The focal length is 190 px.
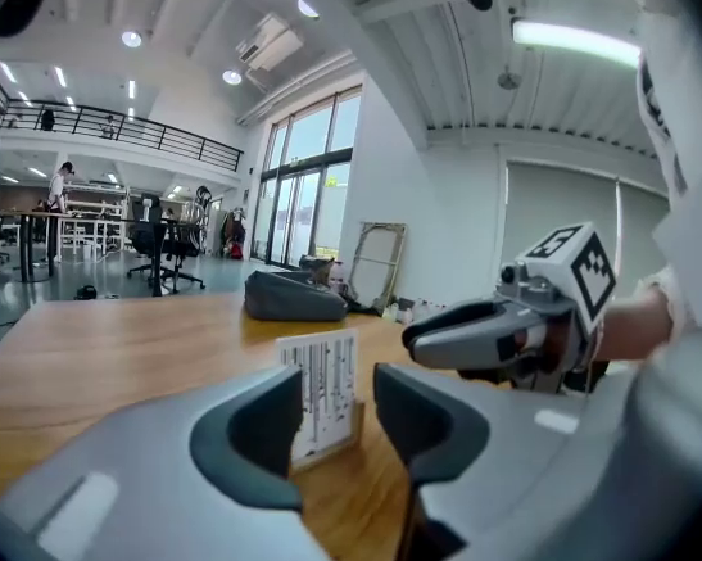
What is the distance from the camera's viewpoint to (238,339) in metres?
0.379

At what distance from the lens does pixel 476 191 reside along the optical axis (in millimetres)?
2143

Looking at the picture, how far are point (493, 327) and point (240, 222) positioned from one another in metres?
5.661

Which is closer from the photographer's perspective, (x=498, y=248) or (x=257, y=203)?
(x=498, y=248)

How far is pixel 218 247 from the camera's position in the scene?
4.841 meters

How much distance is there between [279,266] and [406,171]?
3349 millimetres

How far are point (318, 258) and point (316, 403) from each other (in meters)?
3.184

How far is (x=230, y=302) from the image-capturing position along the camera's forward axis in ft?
1.882

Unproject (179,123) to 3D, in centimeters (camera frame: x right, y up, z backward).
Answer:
(-460.7, 426.4, -314.3)

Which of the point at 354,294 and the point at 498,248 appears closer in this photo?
the point at 498,248

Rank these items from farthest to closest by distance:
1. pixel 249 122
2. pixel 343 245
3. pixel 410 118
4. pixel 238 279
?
1. pixel 249 122
2. pixel 343 245
3. pixel 238 279
4. pixel 410 118

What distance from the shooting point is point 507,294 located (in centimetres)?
17.4

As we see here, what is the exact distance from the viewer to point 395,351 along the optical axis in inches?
18.99

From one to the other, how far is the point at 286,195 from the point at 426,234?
11.171ft

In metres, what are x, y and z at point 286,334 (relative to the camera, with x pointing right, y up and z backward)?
(-0.158, -0.136, -0.460)

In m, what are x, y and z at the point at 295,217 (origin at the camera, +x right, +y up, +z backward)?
(-1.244, 1.434, -4.154)

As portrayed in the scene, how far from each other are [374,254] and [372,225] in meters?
0.465

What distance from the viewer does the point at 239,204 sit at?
15.963ft

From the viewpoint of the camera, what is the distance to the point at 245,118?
4.321m

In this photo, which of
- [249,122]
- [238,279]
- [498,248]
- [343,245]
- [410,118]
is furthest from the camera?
[249,122]

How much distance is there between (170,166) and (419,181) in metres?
6.016

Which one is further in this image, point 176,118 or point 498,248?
point 176,118

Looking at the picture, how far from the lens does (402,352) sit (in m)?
0.478
